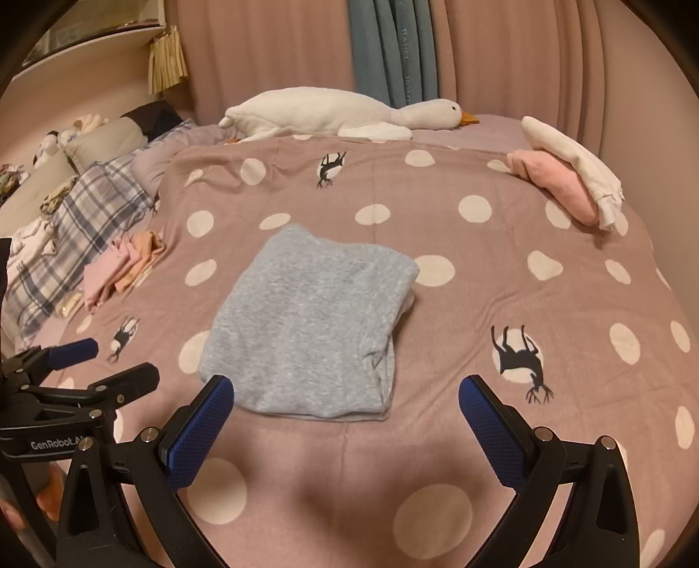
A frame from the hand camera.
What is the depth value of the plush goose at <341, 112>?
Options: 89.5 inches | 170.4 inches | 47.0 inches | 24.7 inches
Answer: 24.7 inches
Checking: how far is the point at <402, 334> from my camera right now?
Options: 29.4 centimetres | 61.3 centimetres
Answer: 29.4 centimetres
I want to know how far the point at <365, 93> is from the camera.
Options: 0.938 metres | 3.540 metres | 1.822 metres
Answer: 0.938 metres
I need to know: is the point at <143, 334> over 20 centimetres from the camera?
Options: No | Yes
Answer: Yes
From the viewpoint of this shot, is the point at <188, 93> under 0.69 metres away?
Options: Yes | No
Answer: No
